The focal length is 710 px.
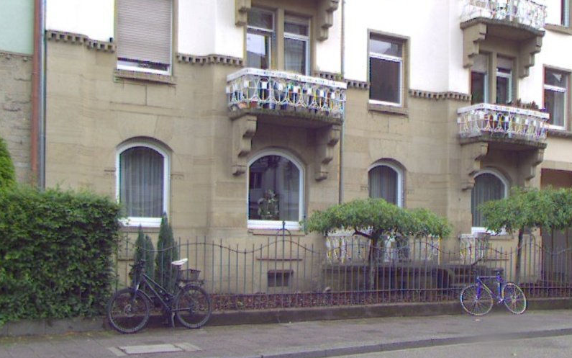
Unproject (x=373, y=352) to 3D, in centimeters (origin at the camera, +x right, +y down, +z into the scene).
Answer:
(116, 221, 922)

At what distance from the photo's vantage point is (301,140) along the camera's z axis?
63.1ft

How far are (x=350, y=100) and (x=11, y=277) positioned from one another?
12.5 meters

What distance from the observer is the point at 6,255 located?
10.1 meters

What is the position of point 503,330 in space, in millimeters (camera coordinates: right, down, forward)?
(3630, 2443, 11603)

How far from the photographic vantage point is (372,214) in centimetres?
1521

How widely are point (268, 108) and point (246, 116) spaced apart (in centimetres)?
58

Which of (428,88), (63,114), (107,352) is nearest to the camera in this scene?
(107,352)

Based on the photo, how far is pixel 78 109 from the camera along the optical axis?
652 inches

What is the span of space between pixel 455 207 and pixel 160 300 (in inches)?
519

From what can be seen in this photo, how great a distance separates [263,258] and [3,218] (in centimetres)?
908

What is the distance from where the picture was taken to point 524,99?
21926mm

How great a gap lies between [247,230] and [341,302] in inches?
234

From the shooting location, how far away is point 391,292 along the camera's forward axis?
14794 mm

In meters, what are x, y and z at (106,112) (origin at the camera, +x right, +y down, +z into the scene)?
(-4.25, -1.51, 17.11)

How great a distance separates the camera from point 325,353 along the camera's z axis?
929 cm

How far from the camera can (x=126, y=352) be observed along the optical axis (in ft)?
28.7

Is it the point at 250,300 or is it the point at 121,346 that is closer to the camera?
the point at 121,346

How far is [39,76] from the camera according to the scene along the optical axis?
16153 millimetres

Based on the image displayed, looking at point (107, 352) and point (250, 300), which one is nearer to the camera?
point (107, 352)

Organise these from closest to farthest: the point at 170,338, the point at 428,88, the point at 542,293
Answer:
the point at 170,338
the point at 542,293
the point at 428,88

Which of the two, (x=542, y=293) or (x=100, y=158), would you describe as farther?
(x=100, y=158)

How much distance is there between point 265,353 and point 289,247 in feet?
32.0
